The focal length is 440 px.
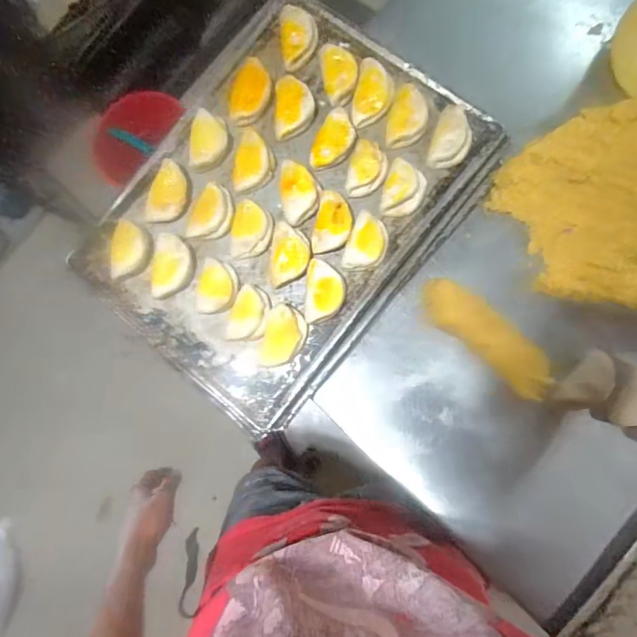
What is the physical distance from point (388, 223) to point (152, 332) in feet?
1.025

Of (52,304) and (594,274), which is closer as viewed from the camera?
(594,274)

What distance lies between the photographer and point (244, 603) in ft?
1.192

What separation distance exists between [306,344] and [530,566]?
13.76 inches

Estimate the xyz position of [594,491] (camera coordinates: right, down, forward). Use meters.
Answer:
(0.309, 0.194, 0.492)

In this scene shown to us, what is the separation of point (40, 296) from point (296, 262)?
5.153 feet

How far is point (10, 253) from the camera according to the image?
1.556 metres

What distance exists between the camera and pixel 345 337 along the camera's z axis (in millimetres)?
511

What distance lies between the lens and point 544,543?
487 mm

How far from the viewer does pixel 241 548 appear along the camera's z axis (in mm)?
494

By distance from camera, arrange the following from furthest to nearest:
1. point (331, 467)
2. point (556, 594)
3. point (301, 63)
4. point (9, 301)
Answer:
1. point (9, 301)
2. point (331, 467)
3. point (301, 63)
4. point (556, 594)

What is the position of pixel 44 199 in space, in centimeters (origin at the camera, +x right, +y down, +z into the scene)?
(-97.4, -42.2, 153.1)

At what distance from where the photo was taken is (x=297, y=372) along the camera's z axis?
50.1cm

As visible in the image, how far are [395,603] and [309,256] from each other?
1.144 ft

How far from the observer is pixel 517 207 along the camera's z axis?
54.2 centimetres

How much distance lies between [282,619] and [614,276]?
1.584 feet

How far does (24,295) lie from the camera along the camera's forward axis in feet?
5.356

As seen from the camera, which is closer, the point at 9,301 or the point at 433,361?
the point at 433,361

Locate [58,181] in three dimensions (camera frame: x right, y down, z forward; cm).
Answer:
(-91.7, -48.4, 152.4)

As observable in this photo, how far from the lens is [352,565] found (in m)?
0.370

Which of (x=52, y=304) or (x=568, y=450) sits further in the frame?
(x=52, y=304)

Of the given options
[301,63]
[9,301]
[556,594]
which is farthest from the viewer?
[9,301]

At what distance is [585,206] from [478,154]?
0.437ft
